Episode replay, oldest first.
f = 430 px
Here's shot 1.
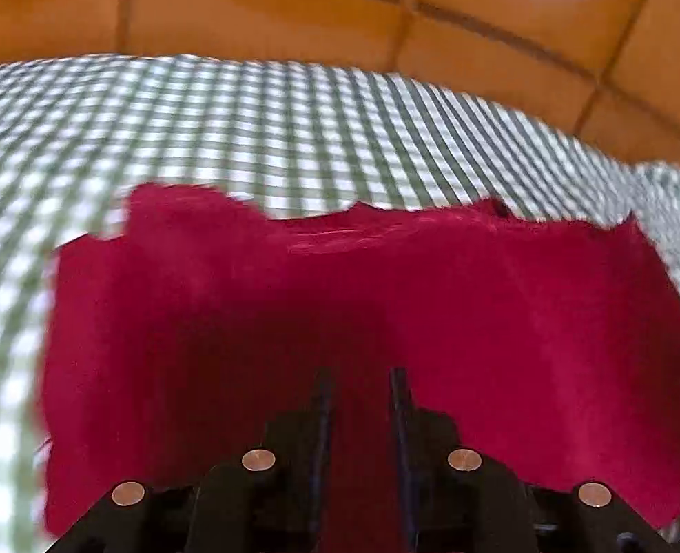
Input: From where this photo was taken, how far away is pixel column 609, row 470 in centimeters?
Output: 21.0 centimetres
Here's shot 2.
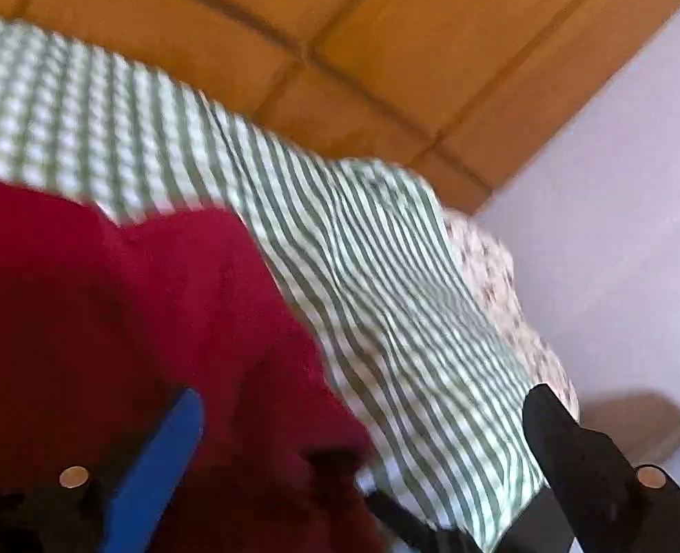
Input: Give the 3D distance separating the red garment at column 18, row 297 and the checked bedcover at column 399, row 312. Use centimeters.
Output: 41.7 centimetres
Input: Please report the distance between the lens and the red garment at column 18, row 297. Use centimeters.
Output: 18.2 centimetres
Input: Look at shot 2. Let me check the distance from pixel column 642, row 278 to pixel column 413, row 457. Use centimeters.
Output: 89.1 centimetres
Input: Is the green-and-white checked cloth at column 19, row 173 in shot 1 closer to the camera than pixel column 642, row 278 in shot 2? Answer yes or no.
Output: yes
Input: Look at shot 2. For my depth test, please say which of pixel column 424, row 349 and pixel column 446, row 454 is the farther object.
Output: pixel column 424, row 349
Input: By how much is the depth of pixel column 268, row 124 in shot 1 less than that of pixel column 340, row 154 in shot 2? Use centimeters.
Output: 34.5 centimetres
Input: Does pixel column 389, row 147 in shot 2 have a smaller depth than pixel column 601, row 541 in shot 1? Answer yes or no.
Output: no
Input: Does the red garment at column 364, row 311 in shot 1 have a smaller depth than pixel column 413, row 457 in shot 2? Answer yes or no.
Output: yes
